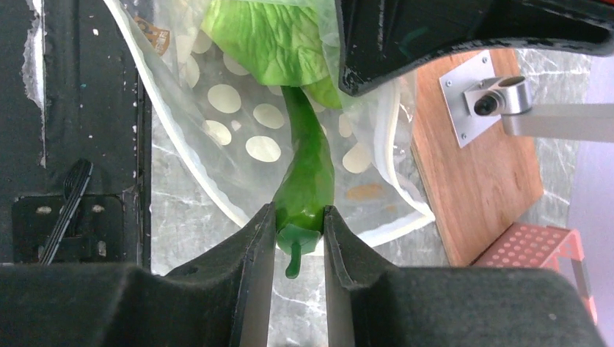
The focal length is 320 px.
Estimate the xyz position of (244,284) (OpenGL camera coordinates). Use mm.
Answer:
(-15, -27, -76)

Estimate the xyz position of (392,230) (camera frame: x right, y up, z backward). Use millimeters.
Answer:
(50, -33, -185)

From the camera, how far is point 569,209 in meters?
0.59

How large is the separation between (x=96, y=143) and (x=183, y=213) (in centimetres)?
9.1

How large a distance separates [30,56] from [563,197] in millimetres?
765

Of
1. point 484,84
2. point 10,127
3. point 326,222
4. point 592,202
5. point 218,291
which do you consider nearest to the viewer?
point 218,291

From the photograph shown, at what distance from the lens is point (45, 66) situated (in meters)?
0.24

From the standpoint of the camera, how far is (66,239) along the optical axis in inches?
9.85

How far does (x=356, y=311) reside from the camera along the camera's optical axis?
4.8 centimetres

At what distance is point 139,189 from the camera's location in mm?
276

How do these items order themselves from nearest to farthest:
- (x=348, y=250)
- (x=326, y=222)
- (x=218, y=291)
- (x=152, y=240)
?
(x=218, y=291)
(x=348, y=250)
(x=326, y=222)
(x=152, y=240)

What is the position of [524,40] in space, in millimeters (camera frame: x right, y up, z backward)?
(65, 40, -93)

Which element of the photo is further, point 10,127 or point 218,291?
point 10,127

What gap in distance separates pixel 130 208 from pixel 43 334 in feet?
0.90

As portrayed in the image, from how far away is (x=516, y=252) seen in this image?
0.46 meters

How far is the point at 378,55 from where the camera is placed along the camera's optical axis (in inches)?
5.81

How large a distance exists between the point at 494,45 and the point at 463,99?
0.34m

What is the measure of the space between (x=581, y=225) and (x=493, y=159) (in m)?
0.29

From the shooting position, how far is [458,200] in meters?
0.43

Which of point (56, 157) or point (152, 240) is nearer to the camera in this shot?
point (56, 157)

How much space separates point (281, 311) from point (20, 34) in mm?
331

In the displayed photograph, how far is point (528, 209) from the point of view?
52.7cm

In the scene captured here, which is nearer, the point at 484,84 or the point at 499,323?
the point at 499,323
